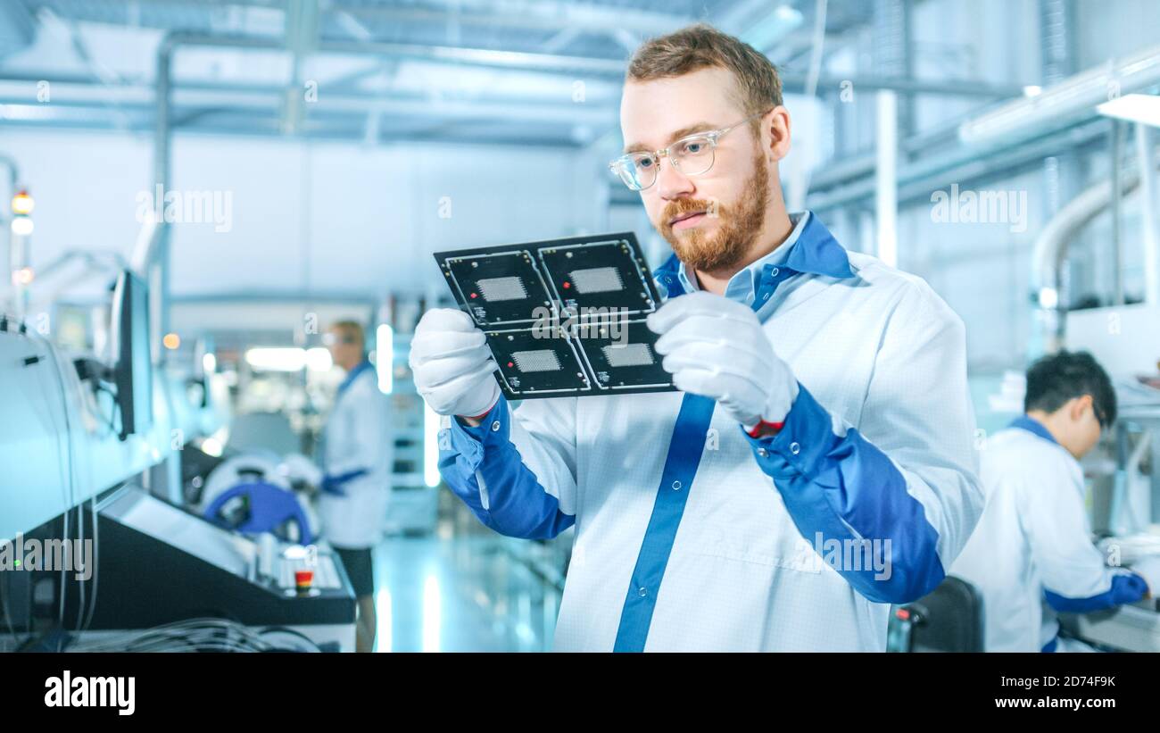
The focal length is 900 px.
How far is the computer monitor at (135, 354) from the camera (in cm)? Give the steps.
Opposite edges: (129, 269), (135, 434)
Actual size ≈ 38.9 cm
Size in pixels = sqrt((135 - 129)^2 + (434 - 269)^2) = 165 px
Distance = focal length * actual size / size in pixels = 900 * 38.9 / 165 = 212.2 cm
